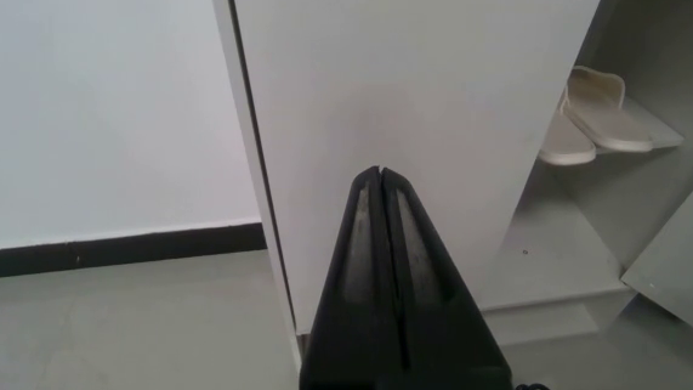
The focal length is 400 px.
1. What's the depth of the surface at column 3, row 156 in this frame? (Unit: cm) Use a full sentence.
Measured from the camera, the surface at column 3, row 156 is 63.6 centimetres away.
2. what depth is the surface at column 50, row 103 at
(Unit: cm) Use a full sentence.
The camera sees the surface at column 50, row 103 at a depth of 58.7 centimetres.
3. The surface at column 578, row 107 is how far from the camera? (Unit: cm) Use a full sentence.
The camera's distance to the surface at column 578, row 107 comes out to 53.3 centimetres.
4. What's the depth to the surface at column 619, row 92? (Unit: cm) Use a full sentence.
In camera coordinates, the surface at column 619, row 92 has a depth of 54.0 centimetres.
5. Determine whether the surface at column 530, row 290 or the surface at column 238, row 277 is closer to the camera. Use a full sentence.
Looking at the surface at column 530, row 290 and the surface at column 238, row 277, the camera sits closer to the surface at column 530, row 290.
6. What's the depth of the surface at column 271, row 32 in this frame? (Unit: cm) Use a full sentence.
Seen from the camera, the surface at column 271, row 32 lies at a depth of 25.2 centimetres.
